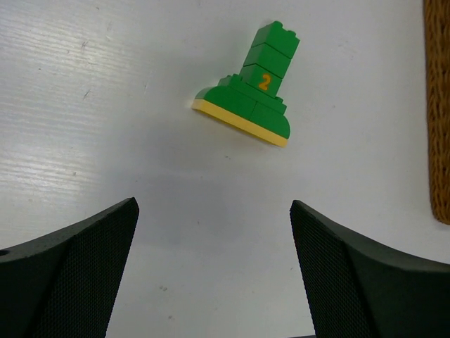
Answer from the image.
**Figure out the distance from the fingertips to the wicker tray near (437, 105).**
About 0.364 metres.

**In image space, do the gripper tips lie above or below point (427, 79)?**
Below.

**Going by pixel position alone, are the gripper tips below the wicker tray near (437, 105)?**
Yes.

